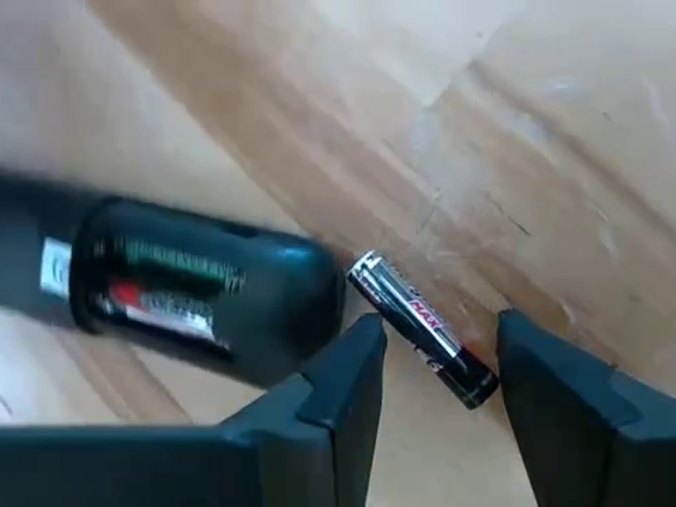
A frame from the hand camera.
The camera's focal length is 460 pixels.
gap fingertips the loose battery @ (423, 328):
0.019 metres
